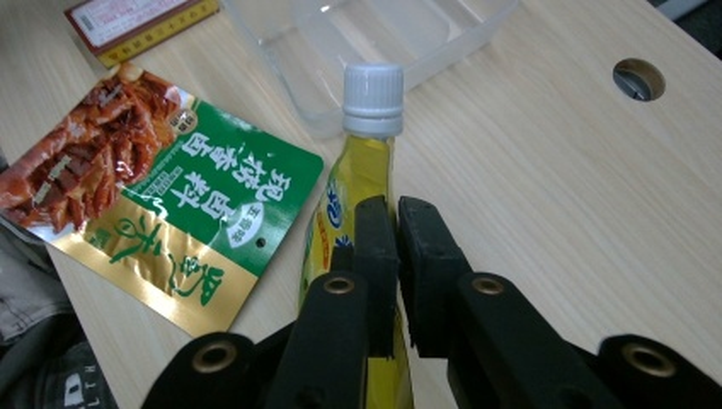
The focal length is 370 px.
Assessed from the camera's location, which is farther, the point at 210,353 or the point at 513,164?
the point at 513,164

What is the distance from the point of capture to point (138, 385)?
10.07 inches

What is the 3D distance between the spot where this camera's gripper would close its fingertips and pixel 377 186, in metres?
0.022

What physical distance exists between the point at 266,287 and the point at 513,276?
19.0 cm

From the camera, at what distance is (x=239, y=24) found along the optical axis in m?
0.342

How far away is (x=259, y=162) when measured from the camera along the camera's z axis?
30.3cm

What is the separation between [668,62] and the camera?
0.357 meters

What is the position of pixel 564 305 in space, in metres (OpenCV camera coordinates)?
(0.157, 0.077, 0.280)

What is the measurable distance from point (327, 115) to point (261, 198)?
0.084 metres

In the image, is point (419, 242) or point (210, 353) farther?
point (419, 242)

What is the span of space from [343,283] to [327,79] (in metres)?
0.297

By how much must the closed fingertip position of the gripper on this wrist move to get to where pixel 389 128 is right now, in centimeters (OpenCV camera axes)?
(0.1, -3.5, 1.5)

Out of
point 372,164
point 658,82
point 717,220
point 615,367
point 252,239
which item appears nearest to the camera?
point 615,367

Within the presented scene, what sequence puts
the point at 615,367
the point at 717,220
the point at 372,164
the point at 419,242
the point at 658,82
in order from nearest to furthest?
the point at 615,367 < the point at 419,242 < the point at 372,164 < the point at 717,220 < the point at 658,82

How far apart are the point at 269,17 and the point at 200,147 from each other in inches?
6.08

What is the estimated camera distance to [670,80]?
350 millimetres

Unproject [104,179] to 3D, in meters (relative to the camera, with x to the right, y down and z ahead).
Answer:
(-0.203, -0.020, 0.293)

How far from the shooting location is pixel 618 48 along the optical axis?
1.185 ft

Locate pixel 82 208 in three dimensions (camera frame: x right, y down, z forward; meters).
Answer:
(-0.219, 0.003, 0.290)

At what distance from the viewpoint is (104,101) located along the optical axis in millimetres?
321

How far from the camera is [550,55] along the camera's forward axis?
356mm

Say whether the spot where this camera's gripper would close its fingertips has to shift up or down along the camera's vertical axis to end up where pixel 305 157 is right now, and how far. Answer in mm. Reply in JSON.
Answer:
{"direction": "up", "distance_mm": 46}

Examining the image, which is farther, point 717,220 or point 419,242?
point 717,220

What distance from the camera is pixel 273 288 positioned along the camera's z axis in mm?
279

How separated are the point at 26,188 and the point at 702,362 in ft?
1.752

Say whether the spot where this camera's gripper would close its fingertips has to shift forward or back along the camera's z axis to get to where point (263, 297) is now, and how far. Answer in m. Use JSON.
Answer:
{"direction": "forward", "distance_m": 0.165}

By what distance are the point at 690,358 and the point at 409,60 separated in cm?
32.7
